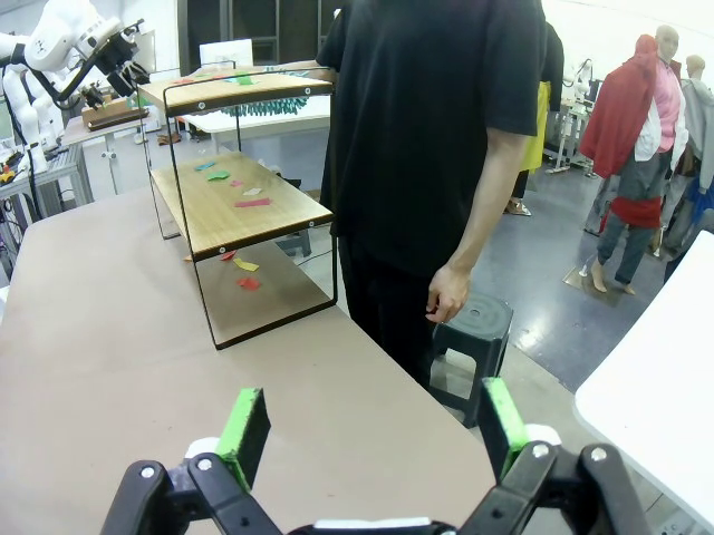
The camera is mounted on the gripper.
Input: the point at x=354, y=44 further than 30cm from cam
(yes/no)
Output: yes
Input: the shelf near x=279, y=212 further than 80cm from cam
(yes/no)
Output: no
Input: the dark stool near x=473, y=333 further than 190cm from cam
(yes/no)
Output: no
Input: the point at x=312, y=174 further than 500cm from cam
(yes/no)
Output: no
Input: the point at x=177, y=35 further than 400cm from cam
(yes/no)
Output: yes
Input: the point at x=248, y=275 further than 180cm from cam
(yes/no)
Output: no
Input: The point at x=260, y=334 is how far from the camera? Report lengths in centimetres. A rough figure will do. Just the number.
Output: 59
